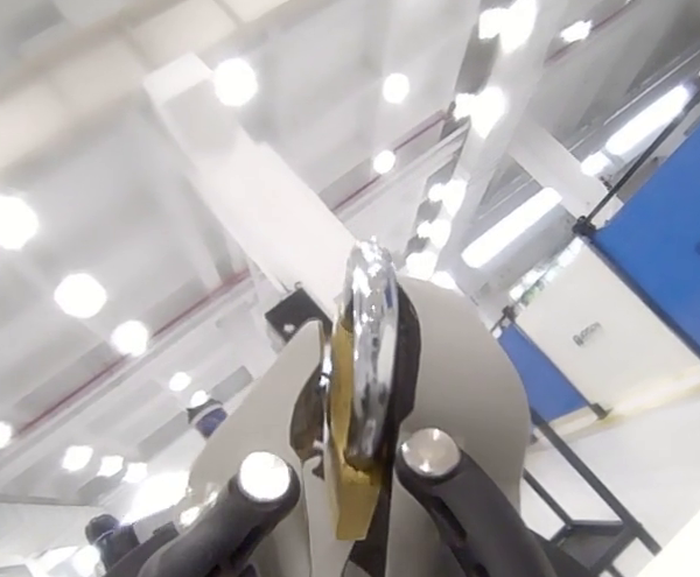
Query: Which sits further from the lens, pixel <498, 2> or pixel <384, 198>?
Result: pixel <384, 198>
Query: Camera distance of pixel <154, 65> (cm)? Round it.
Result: 300
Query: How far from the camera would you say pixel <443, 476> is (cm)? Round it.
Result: 9
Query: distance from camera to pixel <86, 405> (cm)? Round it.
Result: 531
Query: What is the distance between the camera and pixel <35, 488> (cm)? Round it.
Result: 574
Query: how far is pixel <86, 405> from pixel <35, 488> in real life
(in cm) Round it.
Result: 135
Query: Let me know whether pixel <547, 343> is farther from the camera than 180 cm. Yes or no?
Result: yes
